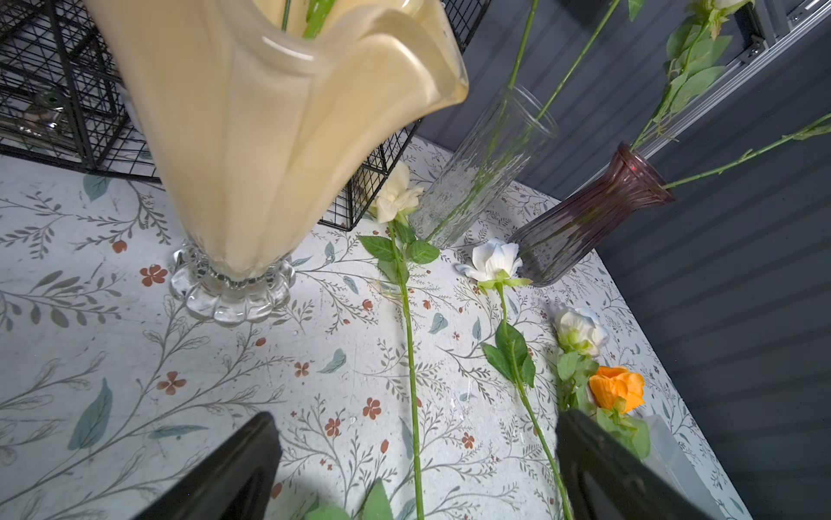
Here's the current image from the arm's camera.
A gripper heading camera-left to come level with the purple vase at <567, 232> halts here. Which error is this, overshot or stopped short?
1: overshot
2: stopped short
-> 1
If the two objects were actually the same size, which would look smaller in the image, the white rose at <581, 333> or the yellow vase at <266, 111>?
1: the yellow vase
2: the white rose
-> 2
Would the claim 'the white rose at <581, 333> sits to the left of the yellow vase at <266, 111> from the camera's view' be a mistake?
1: no
2: yes
-> 2
If the camera may only move in a straight line, which of the purple vase at <567, 232> or the yellow vase at <266, 111> is the shorter trip to bump?
1: the purple vase
2: the yellow vase
-> 2
To bring the yellow vase at <266, 111> horizontally closer to the white rose at <581, 333>, is moving it leftward in the image the wrong way?
1: no
2: yes
-> 2
Turned upside down by a half turn, would the image show the purple vase at <567, 232> in its left half?
1: no
2: yes
-> 2
